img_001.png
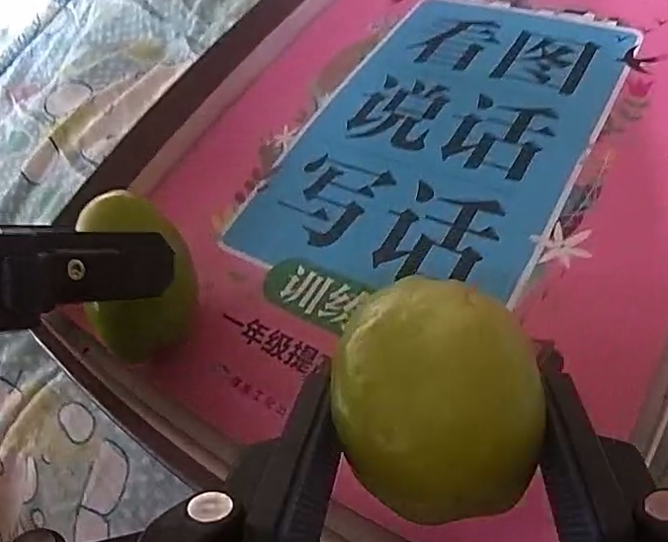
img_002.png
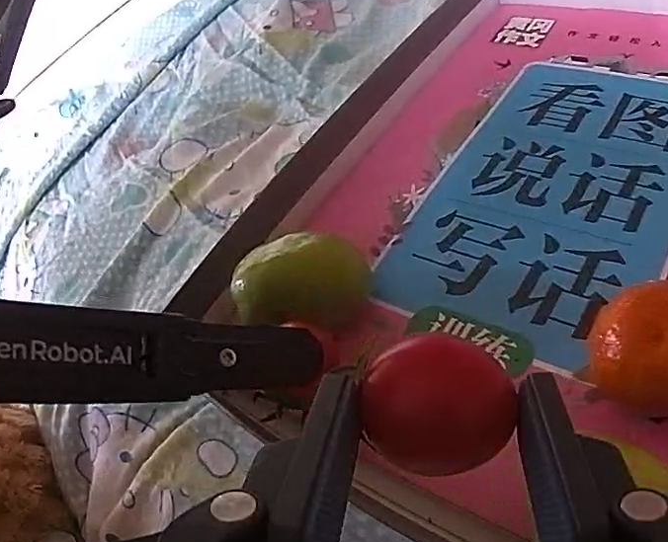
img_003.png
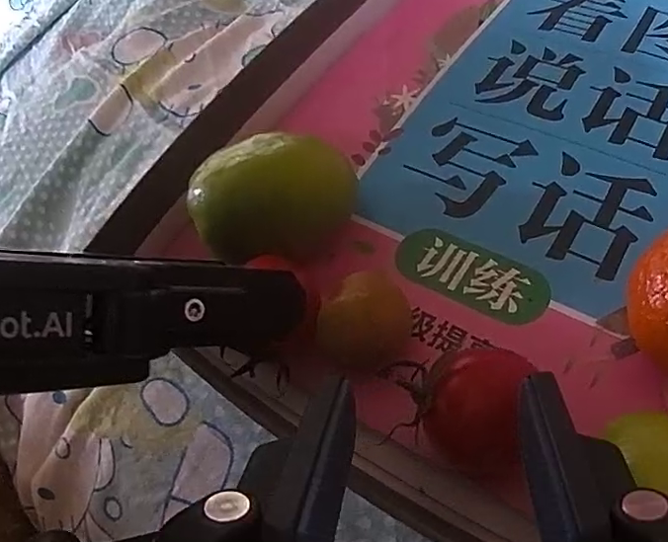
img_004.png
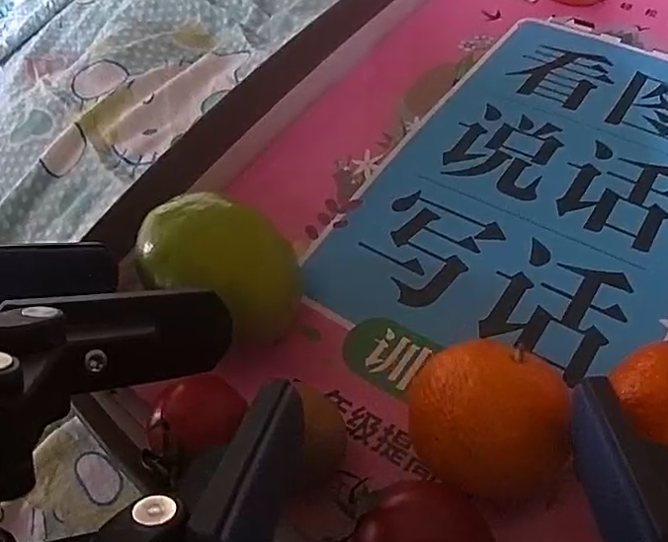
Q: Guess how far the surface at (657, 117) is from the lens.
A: approximately 196 millimeters
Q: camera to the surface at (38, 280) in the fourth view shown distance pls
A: approximately 161 millimeters
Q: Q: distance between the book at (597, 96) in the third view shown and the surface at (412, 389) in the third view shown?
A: approximately 125 millimeters
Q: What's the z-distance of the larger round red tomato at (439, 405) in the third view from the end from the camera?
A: approximately 110 millimeters
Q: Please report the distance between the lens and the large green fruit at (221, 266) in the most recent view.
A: approximately 165 millimeters
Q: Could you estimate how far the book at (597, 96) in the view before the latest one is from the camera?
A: approximately 198 millimeters
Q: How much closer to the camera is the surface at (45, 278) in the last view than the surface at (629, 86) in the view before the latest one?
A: 35 millimeters
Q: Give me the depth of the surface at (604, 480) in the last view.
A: approximately 90 millimeters
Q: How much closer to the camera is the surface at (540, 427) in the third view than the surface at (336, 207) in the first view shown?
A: 125 millimeters
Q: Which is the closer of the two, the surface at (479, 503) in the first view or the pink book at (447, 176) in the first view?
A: the surface at (479, 503) in the first view
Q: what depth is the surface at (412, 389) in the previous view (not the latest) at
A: approximately 166 millimeters
